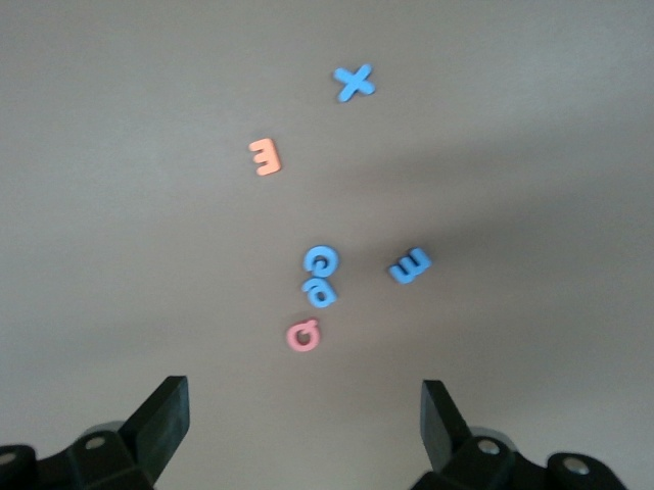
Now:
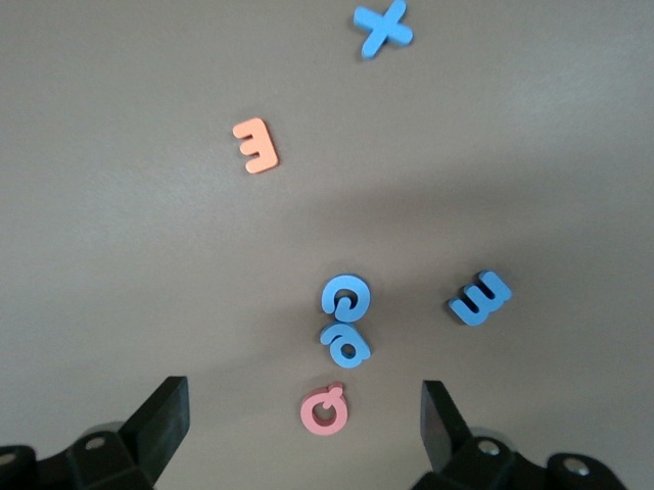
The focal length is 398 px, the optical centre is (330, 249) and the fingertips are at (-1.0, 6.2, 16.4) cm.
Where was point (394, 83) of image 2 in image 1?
[361, 119]
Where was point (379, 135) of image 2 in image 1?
[349, 152]
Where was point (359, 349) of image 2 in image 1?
[329, 295]
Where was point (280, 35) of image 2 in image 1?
[284, 82]
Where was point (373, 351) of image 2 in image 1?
[338, 297]
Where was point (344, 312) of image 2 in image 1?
[319, 270]
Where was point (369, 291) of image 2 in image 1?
[337, 257]
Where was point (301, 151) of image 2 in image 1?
[297, 161]
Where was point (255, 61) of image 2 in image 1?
[267, 99]
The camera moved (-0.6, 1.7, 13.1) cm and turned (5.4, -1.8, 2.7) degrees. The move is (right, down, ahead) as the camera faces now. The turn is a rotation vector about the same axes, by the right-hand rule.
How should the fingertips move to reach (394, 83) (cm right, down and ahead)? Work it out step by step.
In image 1: (361, 119)
Lens distortion: small
Corrected for the turn = (361, 119) rotated by (-5.4, 1.8, -2.7) degrees = (367, 158)
Disparity in y = 158 - 83 = 75 px
Pixels from centre = 158 - 249 = -91 px
Depth = (focal length * move down - pixels from centre * move ahead) / disparity = (398 * 1.7 - (-91) * 13.1) / 75 = (676.6 - (-1192.1)) / 75 = 1868.7 / 75 = 24.9 cm
Right of the camera = (x - centre x) * depth / focal length = (394 - 330) * 24.9 / 398 = 4.0 cm
Down from the camera = (y - centre y) * depth / focal length = (83 - 249) * 24.9 / 398 = -10.4 cm
From the fingertips = (right, down, depth) - fingertips = (4.0, -10.4, 24.9) - (-1.0, 6.2, 16.4) = (5.0, -16.6, 8.5) cm
Between the fingers? no
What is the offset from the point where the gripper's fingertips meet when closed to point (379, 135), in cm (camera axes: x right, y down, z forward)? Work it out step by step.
In image 1: (349, 152)
Lens distortion: small
Corrected for the turn = (349, 152) rotated by (-5.4, 1.8, -2.7) degrees = (357, 190)
Disparity in y = 190 - 135 = 55 px
Pixels from centre = 190 - 249 = -59 px
Depth = (focal length * move down - pixels from centre * move ahead) / disparity = (398 * 1.7 - (-59) * 13.1) / 55 = (676.6 - (-772.9)) / 55 = 1449.5 / 55 = 26.4 cm
Right of the camera = (x - centre x) * depth / focal length = (379 - 330) * 26.4 / 398 = 3.3 cm
Down from the camera = (y - centre y) * depth / focal length = (135 - 249) * 26.4 / 398 = -7.6 cm
From the fingertips = (right, down, depth) - fingertips = (3.3, -7.6, 26.4) - (-1.0, 6.2, 16.4) = (4.3, -13.8, 10.0) cm
Between the fingers? no
